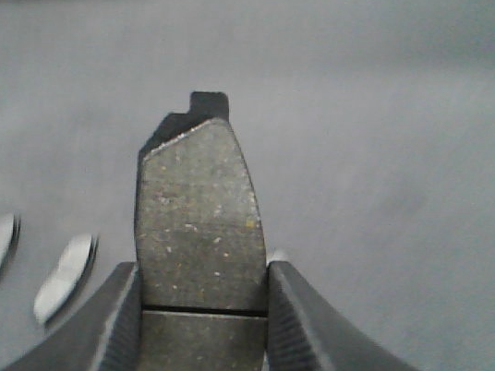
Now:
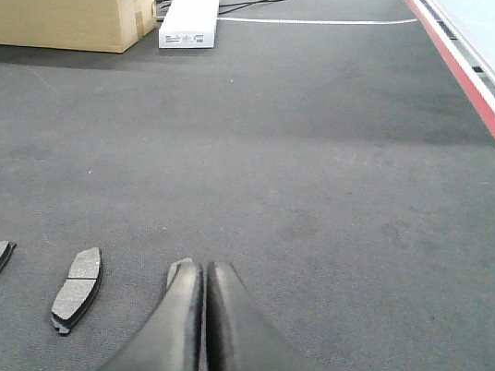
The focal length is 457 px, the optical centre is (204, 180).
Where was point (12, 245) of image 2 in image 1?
[95, 241]
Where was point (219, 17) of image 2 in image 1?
out of view
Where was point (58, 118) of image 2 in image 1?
[111, 65]
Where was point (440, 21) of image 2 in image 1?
out of view
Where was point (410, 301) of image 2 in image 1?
out of view
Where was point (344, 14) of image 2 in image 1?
out of view
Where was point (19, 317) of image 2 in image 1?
hidden
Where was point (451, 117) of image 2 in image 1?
out of view
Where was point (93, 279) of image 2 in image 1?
hidden
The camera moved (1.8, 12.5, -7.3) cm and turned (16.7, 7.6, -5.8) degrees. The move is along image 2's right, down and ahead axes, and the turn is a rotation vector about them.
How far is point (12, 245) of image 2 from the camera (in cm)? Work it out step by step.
Match in image 1: (95, 241)
Lens distortion: small
With the camera's turn undone = (95, 241) rotated by (-16.7, -7.6, 5.8) degrees = (2, 376)
Shift in y = 376 - 245 = 131 px
Pixels from centre = 376 - 180 = 196 px
Depth = (focal length · move down - pixels from centre · move ahead) / shift = (457 · 12.5 - 196 · (-7.3)) / 131 = (5712.5 - (-1430.8)) / 131 = 7143.3 / 131 = 54.5 cm
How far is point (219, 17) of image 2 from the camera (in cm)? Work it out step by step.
Match in image 1: out of view, so can't triangulate
Estimated depth ≈ 140.4 cm
